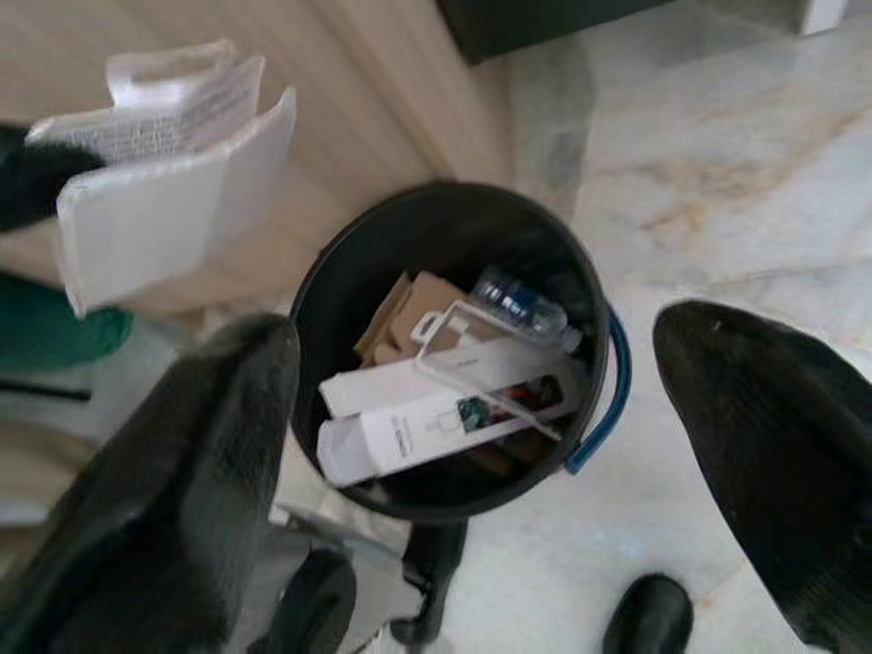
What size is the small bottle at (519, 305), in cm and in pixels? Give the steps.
Actual size ≈ 12.6 cm
Opposite edges: (478, 280), (580, 343)
Size in pixels = sqrt((580 - 478)^2 + (343 - 280)^2) = 120 px
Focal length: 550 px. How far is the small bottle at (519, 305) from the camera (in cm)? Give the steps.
Distance from the camera = focal length * actual size / size in pixels = 550 * 12.6 / 120 = 57.8 cm
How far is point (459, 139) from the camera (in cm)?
51.9
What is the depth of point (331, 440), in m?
0.496
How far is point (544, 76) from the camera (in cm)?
85.0
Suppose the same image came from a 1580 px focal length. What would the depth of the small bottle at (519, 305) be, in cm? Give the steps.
Distance from the camera = focal length * actual size / size in pixels = 1580 * 12.6 / 120 = 165.9 cm
